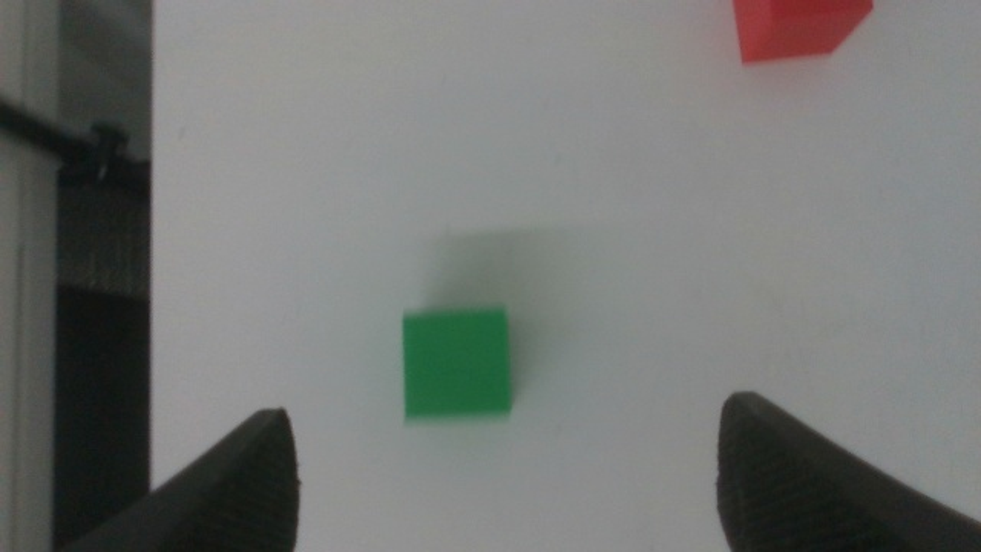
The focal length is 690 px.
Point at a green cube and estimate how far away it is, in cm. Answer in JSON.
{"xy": [456, 364], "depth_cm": 32.2}
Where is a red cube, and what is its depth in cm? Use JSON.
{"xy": [797, 26], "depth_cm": 34.8}
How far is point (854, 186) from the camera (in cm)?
37.1
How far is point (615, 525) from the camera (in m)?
0.356
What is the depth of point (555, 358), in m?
0.371
